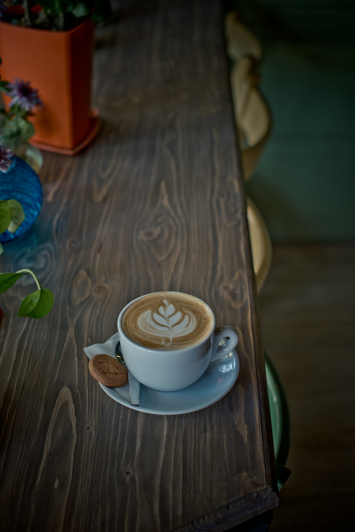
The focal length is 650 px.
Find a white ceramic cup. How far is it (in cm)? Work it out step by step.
Location: (175, 360)
Edges: (127, 364), (236, 345)
Apparent span = sqrt((236 - 127)^2 + (364 - 345)^2) = 111 px
Physical span: about 11.5 cm
Depth = focal length * physical span / apparent span = 650 * 11.5 / 111 = 67.3 cm
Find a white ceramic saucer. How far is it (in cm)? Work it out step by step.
Location: (190, 394)
Edges: (121, 403), (237, 375)
Apparent span = sqrt((237 - 121)^2 + (403 - 375)^2) = 119 px
Physical span: about 12.8 cm
Depth = focal length * physical span / apparent span = 650 * 12.8 / 119 = 69.9 cm
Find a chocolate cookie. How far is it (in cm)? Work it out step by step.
Location: (108, 371)
Edges: (90, 360), (126, 382)
Apparent span = sqrt((126 - 90)^2 + (382 - 360)^2) = 42 px
Physical span: about 4.5 cm
Depth = focal length * physical span / apparent span = 650 * 4.5 / 42 = 69.6 cm
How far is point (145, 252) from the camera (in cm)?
91.8
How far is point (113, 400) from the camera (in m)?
0.71
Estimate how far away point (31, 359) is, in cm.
74.9
